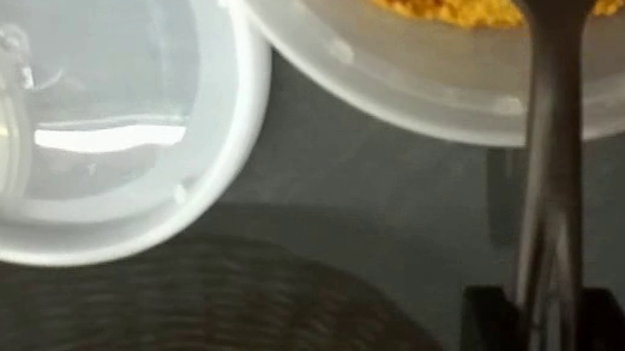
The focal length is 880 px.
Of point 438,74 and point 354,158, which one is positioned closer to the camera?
point 438,74

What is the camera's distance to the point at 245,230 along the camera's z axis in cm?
23.8

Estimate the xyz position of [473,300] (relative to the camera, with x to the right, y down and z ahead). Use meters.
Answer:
(0.029, 0.023, 0.157)

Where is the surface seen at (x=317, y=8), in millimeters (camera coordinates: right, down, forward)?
(1, -31, 172)

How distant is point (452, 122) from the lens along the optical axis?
17.0 cm

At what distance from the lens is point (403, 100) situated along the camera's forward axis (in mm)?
170

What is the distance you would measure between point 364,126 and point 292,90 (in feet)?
0.064

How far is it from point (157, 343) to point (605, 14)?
156 mm

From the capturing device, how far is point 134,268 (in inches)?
9.74

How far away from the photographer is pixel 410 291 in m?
0.242

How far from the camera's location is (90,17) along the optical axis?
0.696ft

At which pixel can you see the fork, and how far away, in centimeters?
[556,98], 15.1 centimeters

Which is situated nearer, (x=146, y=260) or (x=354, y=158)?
(x=354, y=158)

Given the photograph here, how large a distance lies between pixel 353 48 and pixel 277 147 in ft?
0.188

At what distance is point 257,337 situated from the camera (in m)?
0.256

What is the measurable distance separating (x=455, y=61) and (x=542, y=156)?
36 millimetres

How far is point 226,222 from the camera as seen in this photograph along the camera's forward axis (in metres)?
0.237
